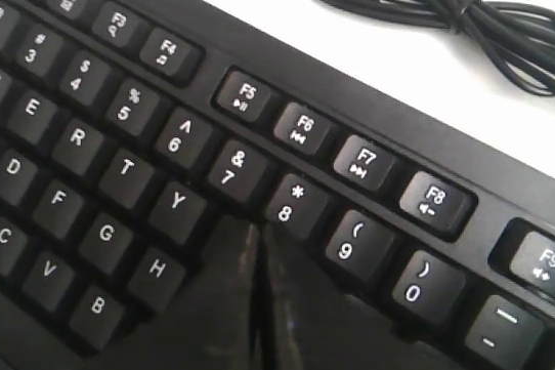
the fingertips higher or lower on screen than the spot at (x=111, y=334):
higher
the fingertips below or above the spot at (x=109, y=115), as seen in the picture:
below
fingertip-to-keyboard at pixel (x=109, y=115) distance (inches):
2.8
